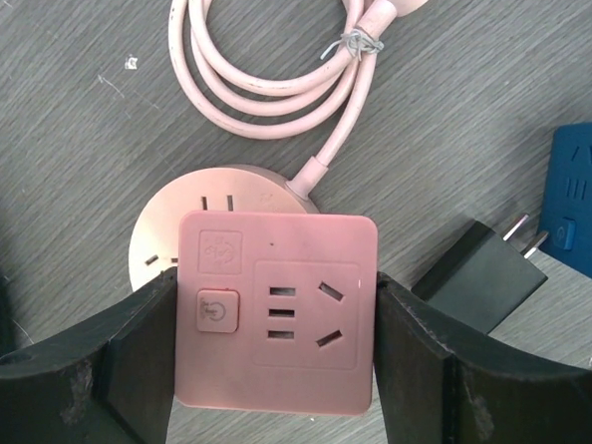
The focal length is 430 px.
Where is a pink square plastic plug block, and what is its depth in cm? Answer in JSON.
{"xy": [277, 269], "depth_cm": 12.4}
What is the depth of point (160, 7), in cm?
22.1
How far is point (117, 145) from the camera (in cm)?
23.7
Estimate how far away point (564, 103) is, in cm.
19.7
